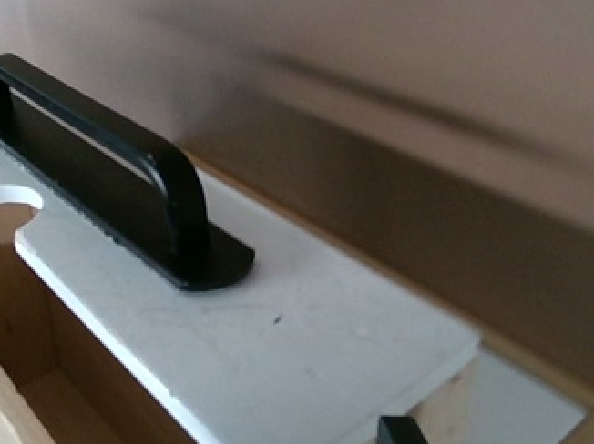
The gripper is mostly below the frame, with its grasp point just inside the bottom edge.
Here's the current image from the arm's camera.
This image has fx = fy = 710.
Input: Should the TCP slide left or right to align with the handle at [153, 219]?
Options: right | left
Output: left
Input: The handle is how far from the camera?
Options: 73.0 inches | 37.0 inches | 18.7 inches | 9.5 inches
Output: 9.5 inches
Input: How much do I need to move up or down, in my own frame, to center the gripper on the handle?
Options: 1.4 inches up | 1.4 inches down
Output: 1.4 inches up
